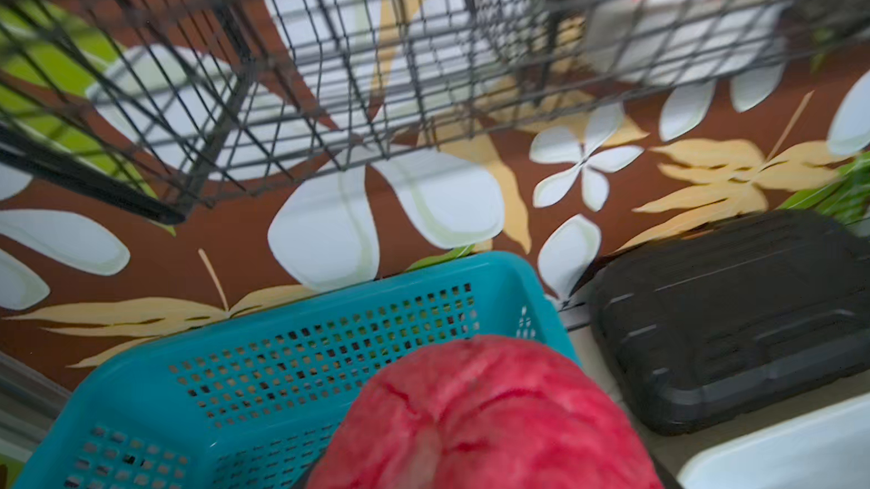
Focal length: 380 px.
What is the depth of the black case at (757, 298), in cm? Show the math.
Actual size ≈ 14.9 cm
Edges: (731, 222), (792, 394)
Apparent size = √((792 − 731)² + (394 − 222)²) = 182 px
Depth = focal length × actual size / apparent size = 380 × 14.9 / 182 = 31.1 cm
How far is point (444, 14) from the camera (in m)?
0.211
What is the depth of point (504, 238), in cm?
33.9
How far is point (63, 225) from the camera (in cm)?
23.7
